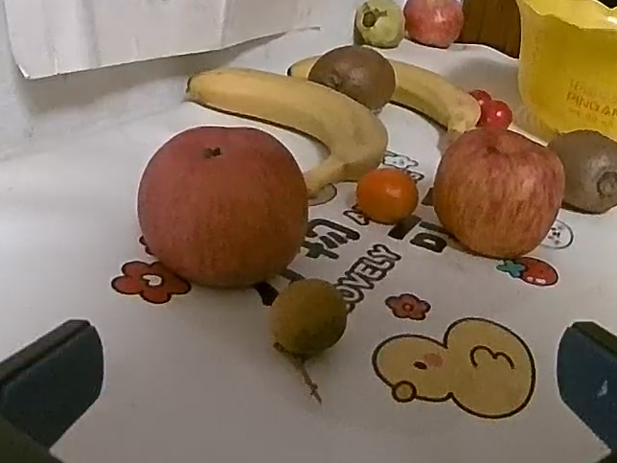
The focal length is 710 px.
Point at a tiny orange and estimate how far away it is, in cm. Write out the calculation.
Position in the image: (387, 196)
Edges: (356, 188), (418, 203)
Apparent size = √((418 - 356)² + (203 - 188)²) = 64 px
Physical size ≈ 3.2 cm
Depth = focal length · physical size / apparent size = 710 · 3.2 / 64 = 35.5 cm
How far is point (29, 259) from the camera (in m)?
0.27
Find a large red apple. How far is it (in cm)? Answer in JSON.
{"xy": [221, 207], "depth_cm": 26.0}
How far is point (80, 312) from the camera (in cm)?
24.9
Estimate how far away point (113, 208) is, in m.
0.33
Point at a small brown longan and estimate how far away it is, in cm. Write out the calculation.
Position in the image: (308, 317)
Edges: (284, 354), (329, 283)
Apparent size = √((329 - 284)² + (354 - 283)²) = 84 px
Physical size ≈ 3.0 cm
Depth = focal length · physical size / apparent size = 710 · 3.0 / 84 = 25.4 cm
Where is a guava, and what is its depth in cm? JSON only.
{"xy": [379, 20], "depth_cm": 70.8}
